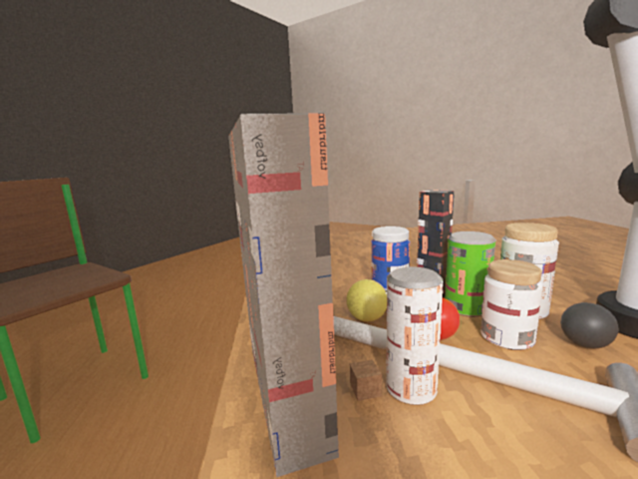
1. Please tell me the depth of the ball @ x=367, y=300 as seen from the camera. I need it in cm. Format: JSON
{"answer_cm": 47.8}
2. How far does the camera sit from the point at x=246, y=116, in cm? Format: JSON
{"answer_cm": 20.0}
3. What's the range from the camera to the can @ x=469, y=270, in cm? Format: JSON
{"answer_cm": 48.7}
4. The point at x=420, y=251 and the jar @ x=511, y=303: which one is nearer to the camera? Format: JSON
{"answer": "jar @ x=511, y=303"}
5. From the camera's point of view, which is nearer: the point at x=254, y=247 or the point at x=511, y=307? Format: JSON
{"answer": "point at x=254, y=247"}
